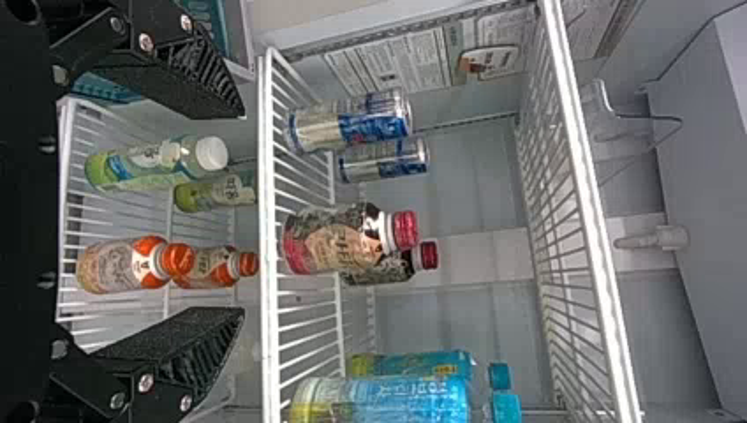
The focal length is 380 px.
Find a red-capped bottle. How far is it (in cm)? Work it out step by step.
Position in the image: (400, 265)
Endpoints: (351, 285), (437, 253)
Span in pixels = √((437 − 351)² + (285 − 253)²) = 92 px
Real span ≈ 12.4 cm
Depth = focal length × real span ÷ span in pixels = 380 × 12.4 ÷ 92 = 51.2 cm
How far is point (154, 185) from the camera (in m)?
0.49
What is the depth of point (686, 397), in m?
0.53
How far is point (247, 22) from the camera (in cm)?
36.4
